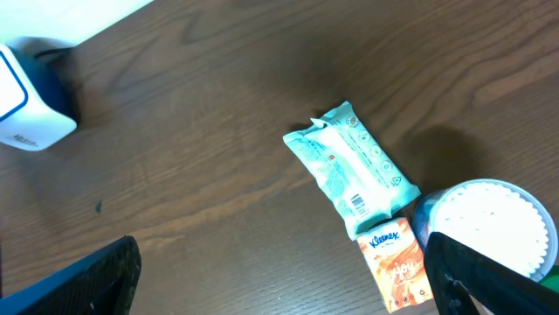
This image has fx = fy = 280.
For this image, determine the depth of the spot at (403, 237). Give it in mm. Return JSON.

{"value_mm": 269}

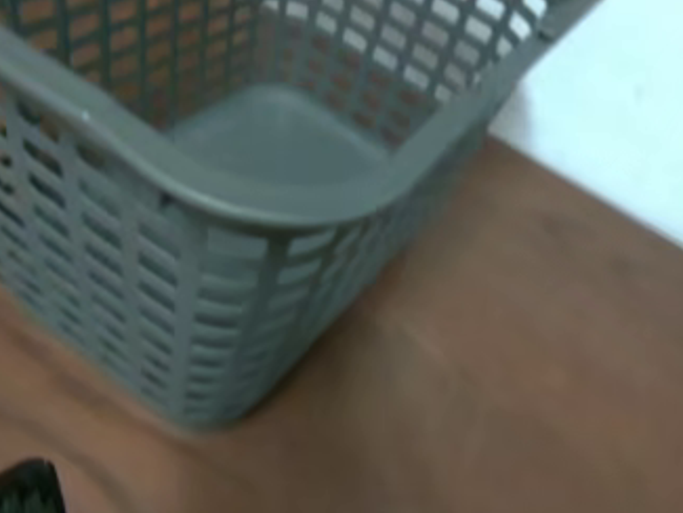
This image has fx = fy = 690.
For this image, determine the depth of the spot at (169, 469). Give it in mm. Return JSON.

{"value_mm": 459}

